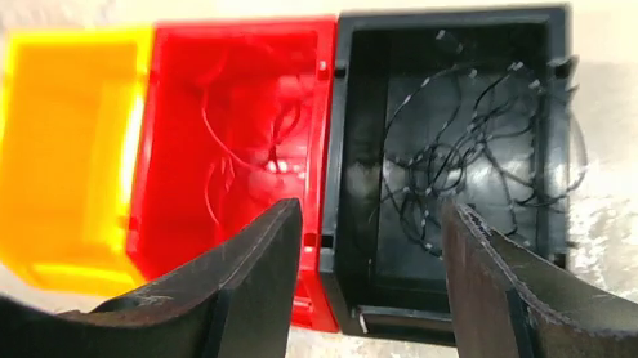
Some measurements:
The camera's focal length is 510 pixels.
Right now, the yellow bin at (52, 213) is 0.32 m from the gripper tips.
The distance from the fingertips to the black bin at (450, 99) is 0.19 m.
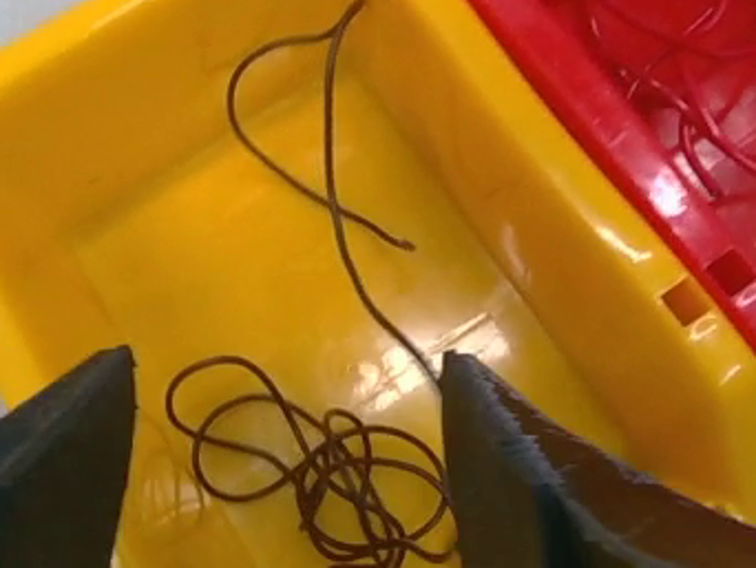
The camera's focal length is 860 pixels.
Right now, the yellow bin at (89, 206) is 0.11 m from the gripper tips.
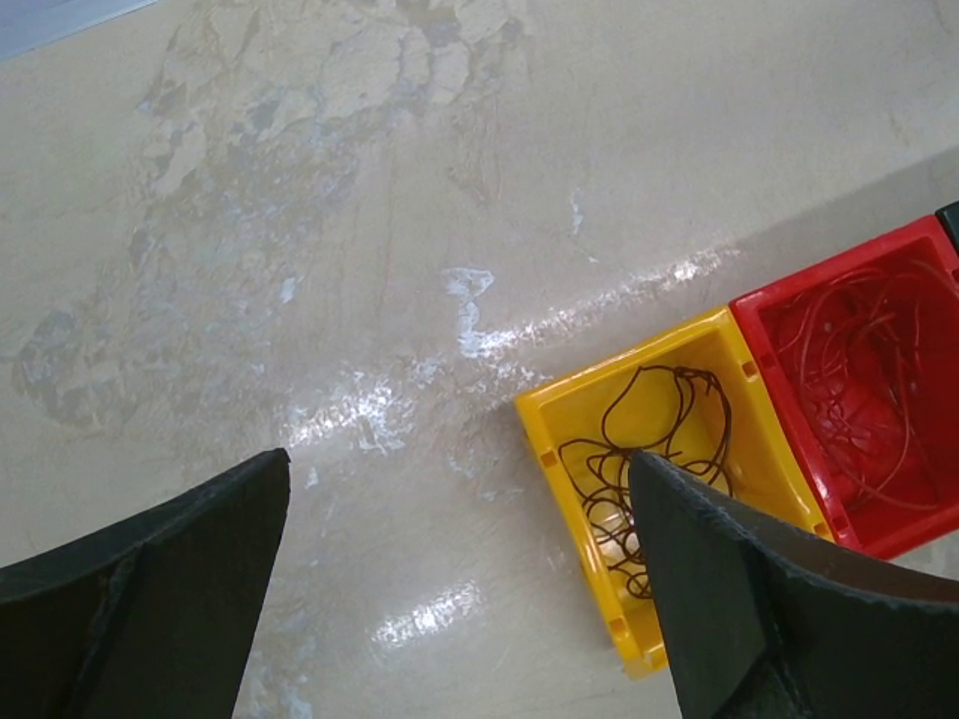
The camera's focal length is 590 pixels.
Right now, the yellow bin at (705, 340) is 0.20 m from the gripper tips.
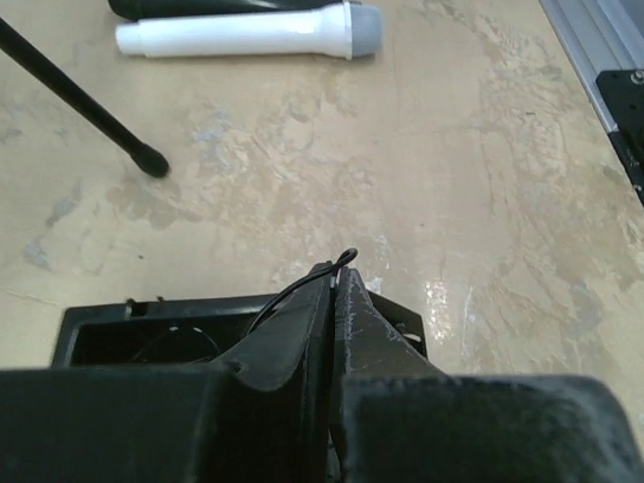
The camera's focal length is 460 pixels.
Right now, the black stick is 0.24 m from the gripper tips.
